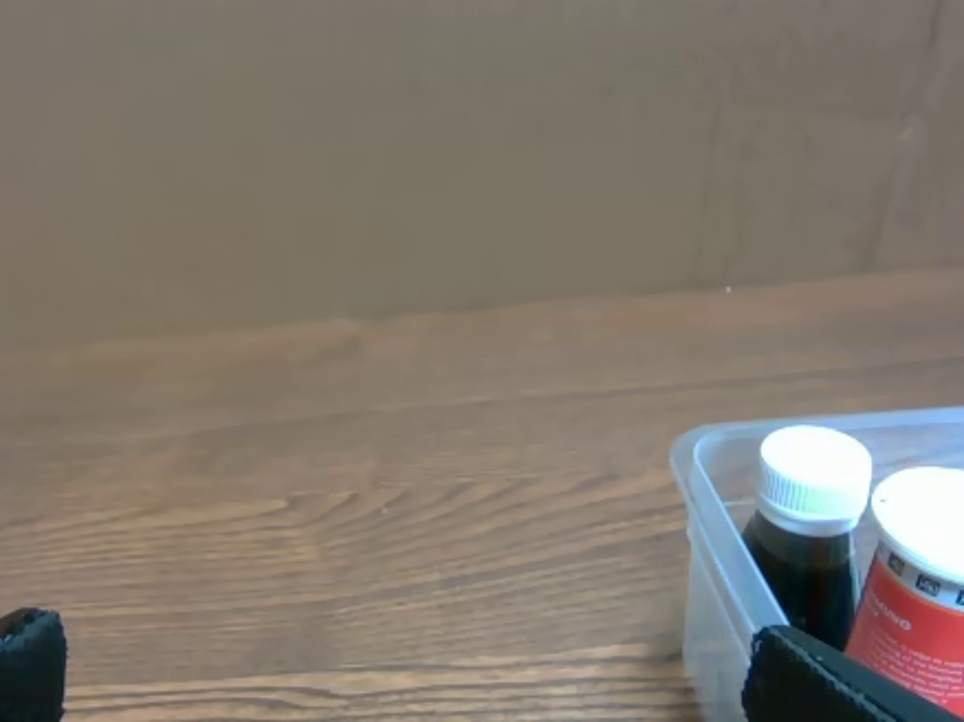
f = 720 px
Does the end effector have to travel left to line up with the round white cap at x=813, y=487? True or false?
false
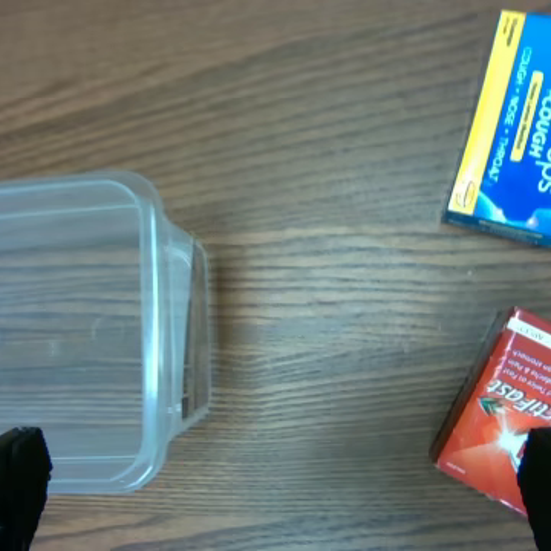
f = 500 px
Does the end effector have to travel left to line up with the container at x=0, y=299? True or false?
true
